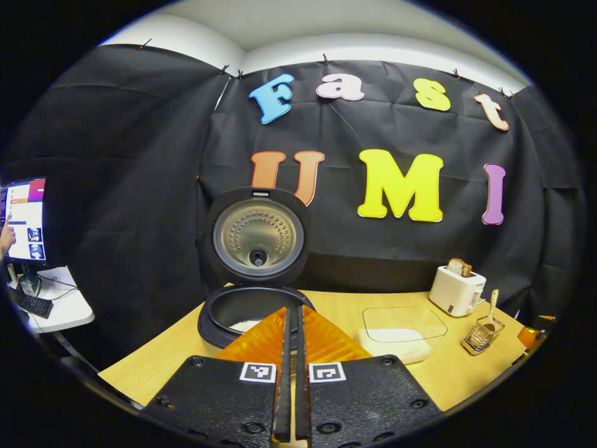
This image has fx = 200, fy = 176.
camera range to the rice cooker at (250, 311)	0.380m
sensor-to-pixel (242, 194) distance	0.359m
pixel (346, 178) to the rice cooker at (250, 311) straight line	0.579m
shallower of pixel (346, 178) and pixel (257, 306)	Pixel (257, 306)
